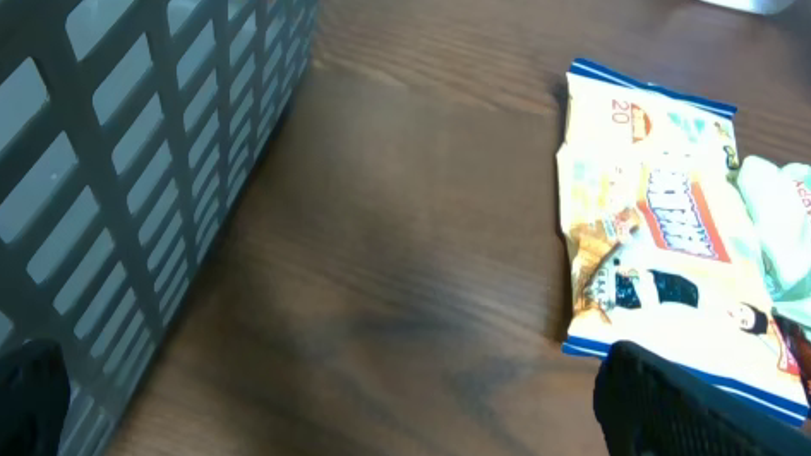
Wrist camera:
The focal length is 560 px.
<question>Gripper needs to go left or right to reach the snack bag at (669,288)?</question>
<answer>Right</answer>
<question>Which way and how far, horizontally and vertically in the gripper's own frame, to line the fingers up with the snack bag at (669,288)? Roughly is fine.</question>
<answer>Right: 19 cm, then down: 12 cm</answer>
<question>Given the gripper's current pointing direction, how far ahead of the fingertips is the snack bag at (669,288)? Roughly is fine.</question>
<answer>18 cm</answer>
